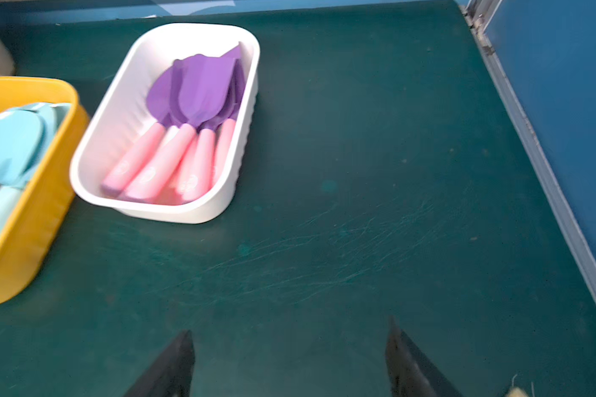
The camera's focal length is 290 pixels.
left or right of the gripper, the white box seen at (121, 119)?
left
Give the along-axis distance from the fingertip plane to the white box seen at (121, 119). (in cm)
28.8
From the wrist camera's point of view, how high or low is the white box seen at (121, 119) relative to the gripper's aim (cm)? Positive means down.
-0.2
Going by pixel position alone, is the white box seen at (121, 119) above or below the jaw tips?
above
